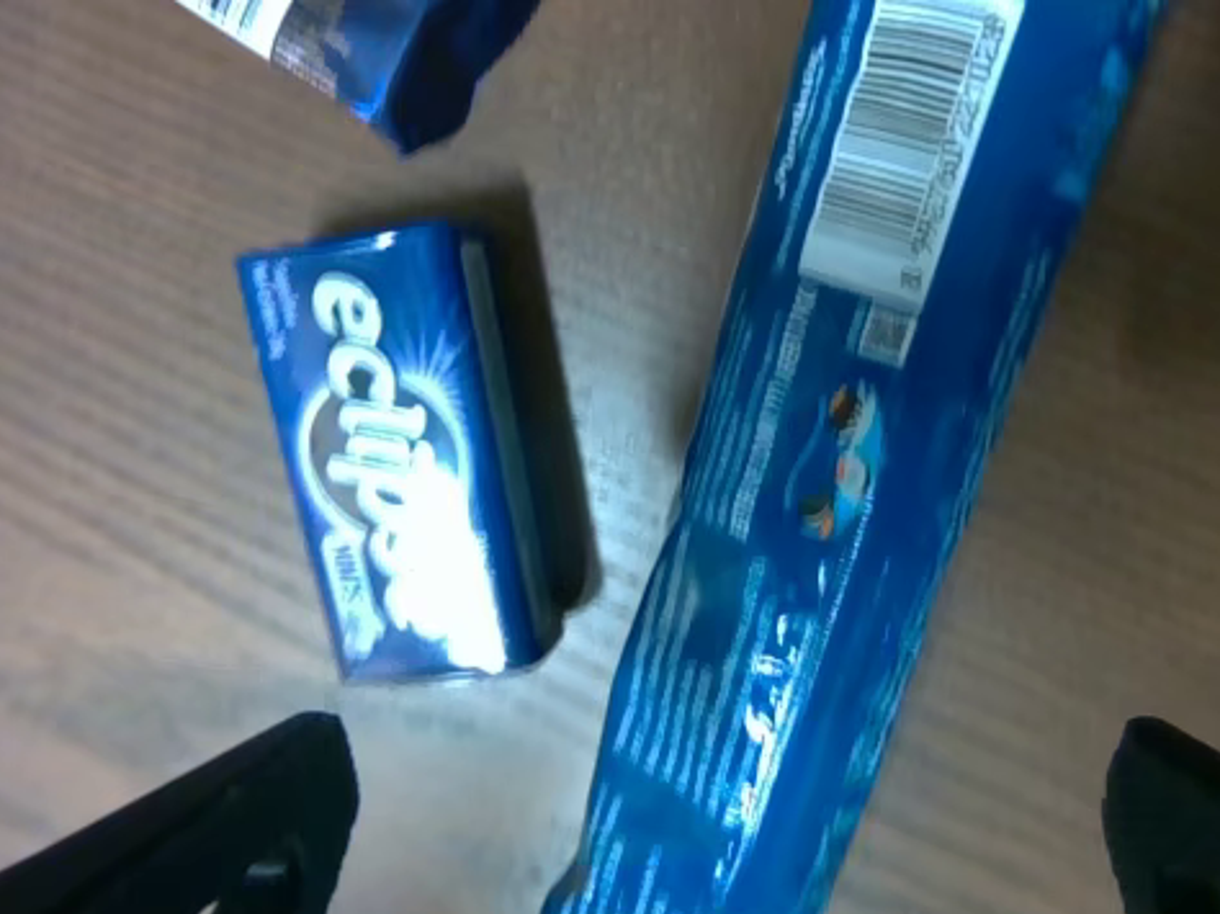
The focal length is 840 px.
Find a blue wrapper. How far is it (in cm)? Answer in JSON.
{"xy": [397, 55], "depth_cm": 12.5}
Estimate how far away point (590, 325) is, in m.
0.150
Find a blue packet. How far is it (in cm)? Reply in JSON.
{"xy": [958, 93], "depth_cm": 9.3}
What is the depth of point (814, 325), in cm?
10.4
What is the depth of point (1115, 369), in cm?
14.0
